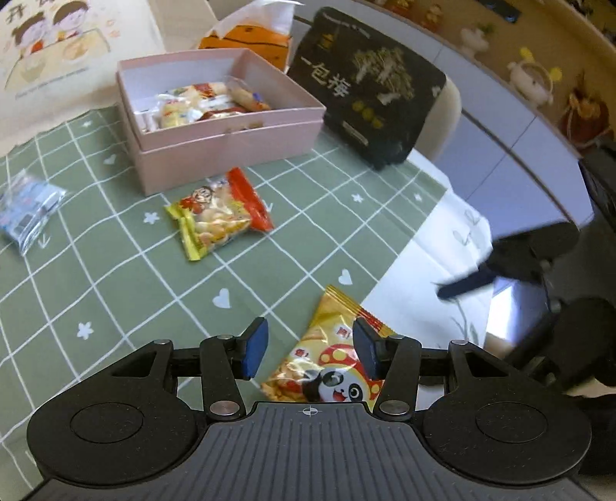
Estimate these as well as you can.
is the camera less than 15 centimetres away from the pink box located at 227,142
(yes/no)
no
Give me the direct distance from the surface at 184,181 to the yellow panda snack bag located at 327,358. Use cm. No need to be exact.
20
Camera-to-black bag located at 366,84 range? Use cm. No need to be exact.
33
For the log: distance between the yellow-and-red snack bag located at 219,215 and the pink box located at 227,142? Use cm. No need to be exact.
7
